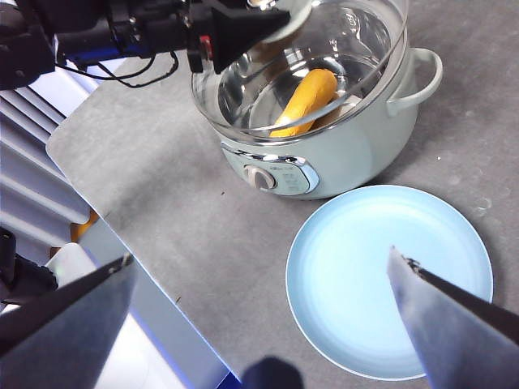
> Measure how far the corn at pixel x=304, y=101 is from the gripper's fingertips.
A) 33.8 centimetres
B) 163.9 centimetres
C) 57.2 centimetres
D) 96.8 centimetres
A
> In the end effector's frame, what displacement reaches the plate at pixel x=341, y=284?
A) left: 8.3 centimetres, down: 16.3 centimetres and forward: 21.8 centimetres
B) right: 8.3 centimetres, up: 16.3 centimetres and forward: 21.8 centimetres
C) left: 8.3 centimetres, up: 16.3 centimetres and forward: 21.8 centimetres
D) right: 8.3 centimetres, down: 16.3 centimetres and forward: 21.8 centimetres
D
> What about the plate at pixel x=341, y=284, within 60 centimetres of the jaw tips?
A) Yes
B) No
A
